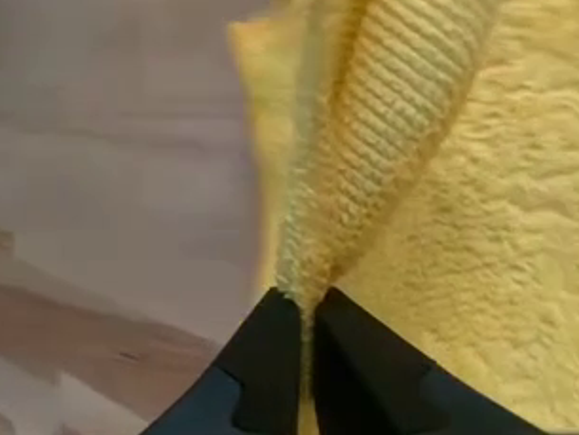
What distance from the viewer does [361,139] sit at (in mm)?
123

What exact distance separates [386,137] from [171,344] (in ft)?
0.470

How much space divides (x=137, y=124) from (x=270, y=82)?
3.31 inches

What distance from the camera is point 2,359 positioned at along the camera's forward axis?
31.8 cm

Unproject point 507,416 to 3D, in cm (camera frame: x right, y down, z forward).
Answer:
(2.2, 2.0, 6.5)

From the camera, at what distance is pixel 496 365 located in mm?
151

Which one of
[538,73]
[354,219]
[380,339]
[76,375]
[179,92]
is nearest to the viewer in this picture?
[380,339]

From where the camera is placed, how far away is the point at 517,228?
0.482 ft

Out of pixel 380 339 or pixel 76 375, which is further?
pixel 76 375

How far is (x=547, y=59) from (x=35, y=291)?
0.815ft

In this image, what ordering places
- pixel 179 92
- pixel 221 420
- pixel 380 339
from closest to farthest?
pixel 221 420 → pixel 380 339 → pixel 179 92

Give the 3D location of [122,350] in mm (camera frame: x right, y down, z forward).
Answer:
(-70, 55, 253)

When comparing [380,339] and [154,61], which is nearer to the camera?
[380,339]

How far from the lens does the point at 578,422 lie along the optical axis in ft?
0.464

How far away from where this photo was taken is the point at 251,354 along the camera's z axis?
0.257 feet

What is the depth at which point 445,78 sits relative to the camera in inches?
4.94

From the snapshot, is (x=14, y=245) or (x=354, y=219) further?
(x=14, y=245)

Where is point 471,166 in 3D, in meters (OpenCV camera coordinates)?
(0.044, -0.012, 0.152)

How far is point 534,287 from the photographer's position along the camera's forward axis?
146mm

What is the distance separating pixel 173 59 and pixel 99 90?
0.156ft

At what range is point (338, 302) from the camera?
9.9 centimetres

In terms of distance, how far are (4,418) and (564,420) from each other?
0.285 metres

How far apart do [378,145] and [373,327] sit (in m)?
0.046
